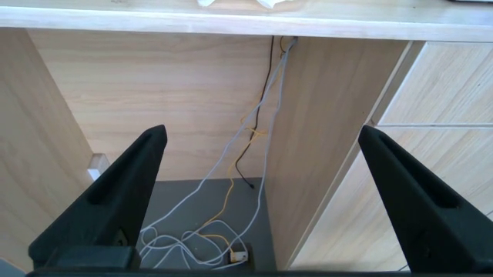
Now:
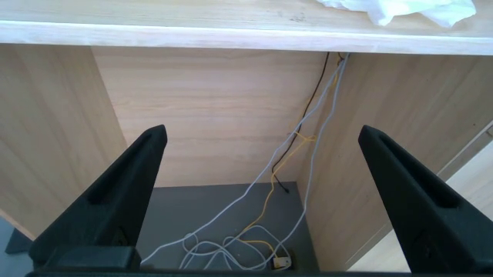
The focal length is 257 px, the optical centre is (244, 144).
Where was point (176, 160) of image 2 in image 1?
hidden
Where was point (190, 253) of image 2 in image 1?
[147, 246]
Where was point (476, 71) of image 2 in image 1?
[364, 60]
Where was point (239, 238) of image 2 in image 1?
[198, 232]
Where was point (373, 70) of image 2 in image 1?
[305, 62]
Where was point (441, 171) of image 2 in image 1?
[345, 160]
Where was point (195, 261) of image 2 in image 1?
[152, 254]
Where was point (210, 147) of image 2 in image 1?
[169, 141]
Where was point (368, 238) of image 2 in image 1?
[303, 232]
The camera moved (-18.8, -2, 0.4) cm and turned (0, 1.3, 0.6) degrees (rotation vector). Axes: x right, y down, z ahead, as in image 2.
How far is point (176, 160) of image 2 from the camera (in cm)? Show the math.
Same point in image 1: hidden, so can't triangulate
Estimated depth ≈ 106.4 cm
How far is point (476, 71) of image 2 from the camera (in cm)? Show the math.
Same point in image 1: (364, 60)
Lens distortion: small
With the camera's turn undone = (364, 60) rotated by (0, -1.3, -0.6) degrees = (356, 60)
Shift in x = 356 - 476 = -120 px
Pixels from centre = 356 - 244 = 112 px
Depth = (focal length * move right - pixels from centre * move ahead) / shift = (257 * (-18.8) - 112 * 0.4) / (-120) = (-4831.6 - 44.8) / (-120) = -4876.4 / (-120) = 40.6 cm
